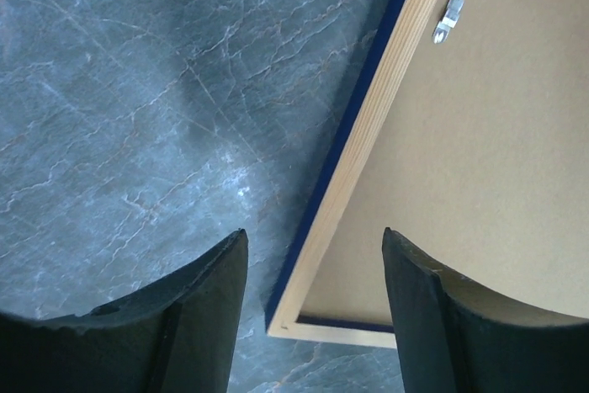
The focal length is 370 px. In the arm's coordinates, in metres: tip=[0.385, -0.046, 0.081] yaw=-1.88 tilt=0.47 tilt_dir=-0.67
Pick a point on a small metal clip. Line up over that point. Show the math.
Small metal clip: at (449, 18)
Going straight down, the gripper lands at: (295, 172)
Gap right in the picture ≈ 0.079 m
Gap up in the picture ≈ 0.081 m
Picture right, in the arm's axes = (cos(yaw), sin(yaw)) = (cos(-1.88), sin(-1.88)) = (-0.304, -0.953)
Picture up, in the arm's axes = (-sin(yaw), cos(yaw)) = (0.953, -0.304)
Move = gap right × picture right + gap up × picture up = 0.079 × (-0.304, -0.953) + 0.081 × (0.953, -0.304) = (0.053, -0.100) m
Target = tip + move = (0.385, -0.046) + (0.053, -0.100) = (0.438, -0.146) m
Distance to move = √(0.053² + (-0.100)²) = 0.113 m
Already lined up (within 0.02 m)? 0.113 ≥ 0.02, so no
